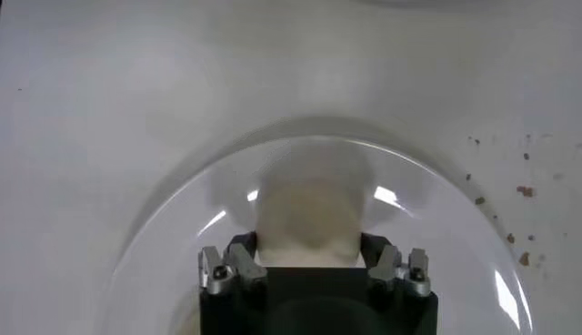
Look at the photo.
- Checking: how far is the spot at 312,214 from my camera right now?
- about 0.224m
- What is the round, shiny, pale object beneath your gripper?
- A white plate or shallow dish
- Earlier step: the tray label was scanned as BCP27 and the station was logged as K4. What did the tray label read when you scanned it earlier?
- The tray label read BCP27.
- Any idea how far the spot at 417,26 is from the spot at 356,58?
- about 0.061m
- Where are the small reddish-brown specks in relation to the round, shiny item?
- They are on the pale surface to the right of the round, shiny item.
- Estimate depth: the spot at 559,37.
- about 0.257m
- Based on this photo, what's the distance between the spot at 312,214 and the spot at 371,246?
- about 0.048m
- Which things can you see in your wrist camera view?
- I can see a black gripper with silver metal parts, a cream-coloured object between its jaws, a round shiny dish, a pale surface and some reddish-brown specks.
